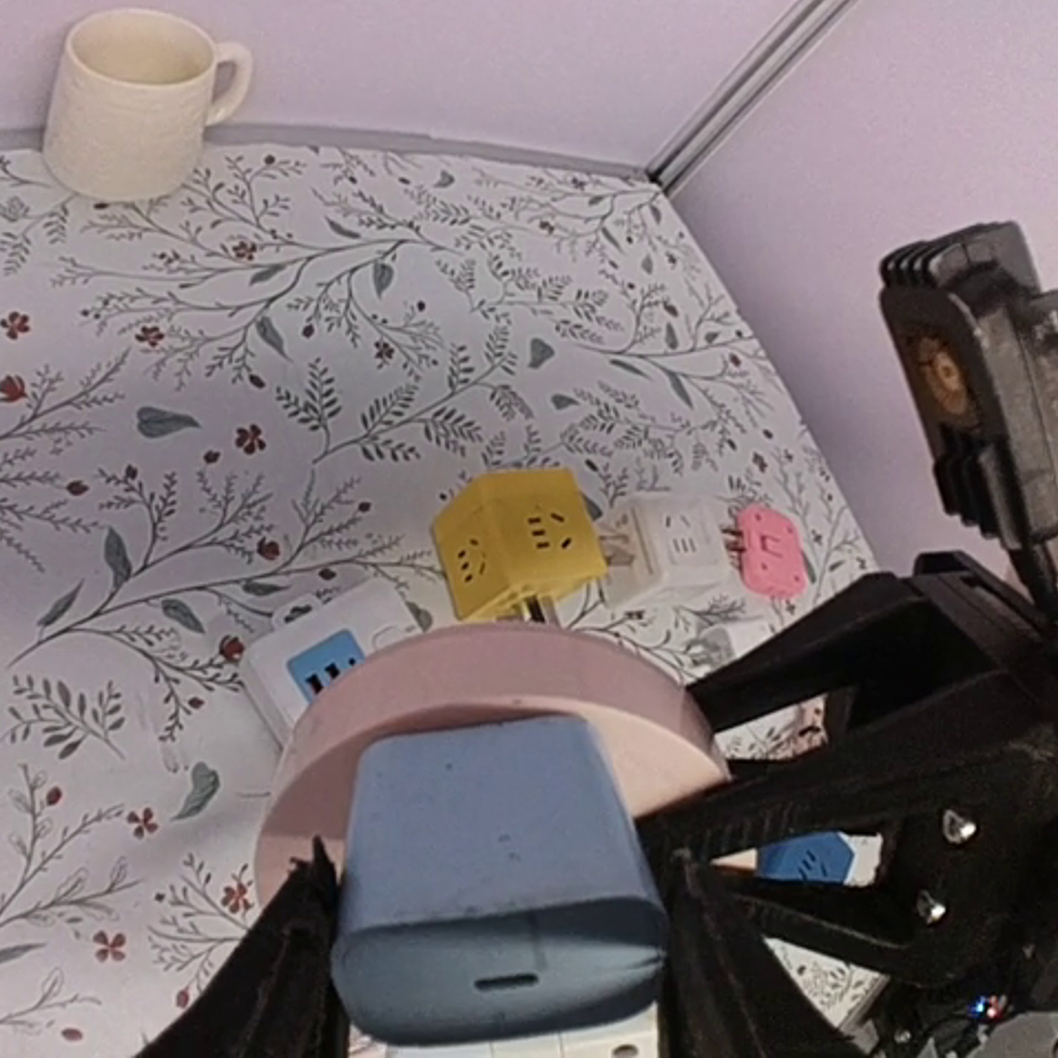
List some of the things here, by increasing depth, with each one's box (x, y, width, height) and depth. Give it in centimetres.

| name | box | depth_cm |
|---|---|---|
| pink block | [257, 622, 471, 279] | 12.3 |
| white block | [241, 580, 177, 166] | 29.9 |
| white mug | [44, 9, 208, 192] | 32.2 |
| yellow block | [432, 469, 174, 153] | 35.0 |
| white block | [598, 494, 139, 115] | 40.1 |
| pink block | [737, 505, 71, 95] | 51.5 |

